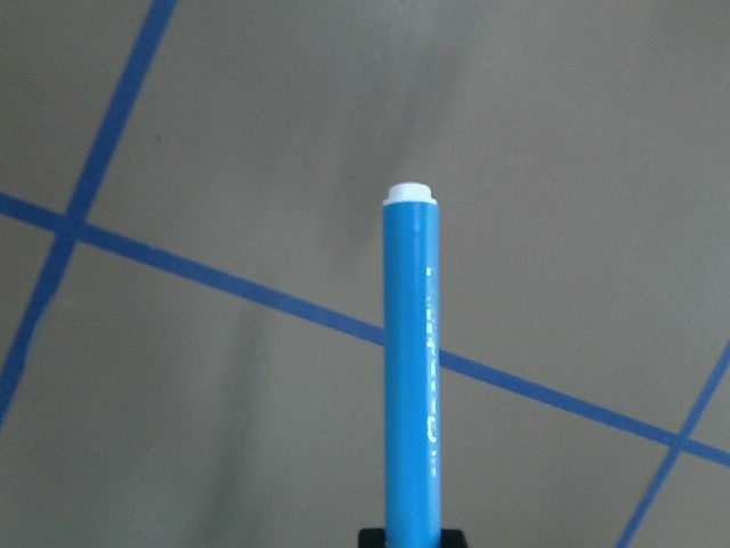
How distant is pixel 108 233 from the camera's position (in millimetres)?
266

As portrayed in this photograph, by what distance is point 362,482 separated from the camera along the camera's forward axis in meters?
0.34

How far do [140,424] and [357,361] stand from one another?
12.8cm

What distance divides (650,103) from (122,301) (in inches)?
12.63

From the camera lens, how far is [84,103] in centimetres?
24.8

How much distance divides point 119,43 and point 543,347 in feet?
0.96

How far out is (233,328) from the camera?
29.3cm

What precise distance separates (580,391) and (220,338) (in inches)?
9.40

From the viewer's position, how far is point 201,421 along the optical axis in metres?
0.30

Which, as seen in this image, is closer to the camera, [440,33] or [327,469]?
[440,33]

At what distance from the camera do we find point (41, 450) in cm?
28.8

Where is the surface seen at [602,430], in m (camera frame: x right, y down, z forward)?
(0.167, 0.112, 0.370)

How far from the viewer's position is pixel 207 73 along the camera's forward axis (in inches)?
10.07

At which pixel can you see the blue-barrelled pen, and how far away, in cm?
[412, 365], 12.7 cm

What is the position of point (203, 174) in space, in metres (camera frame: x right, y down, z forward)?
(-0.082, -0.050, 0.268)

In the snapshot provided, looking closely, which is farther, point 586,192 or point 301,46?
point 586,192

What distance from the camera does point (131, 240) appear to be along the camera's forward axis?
0.27m

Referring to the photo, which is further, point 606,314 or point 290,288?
point 606,314
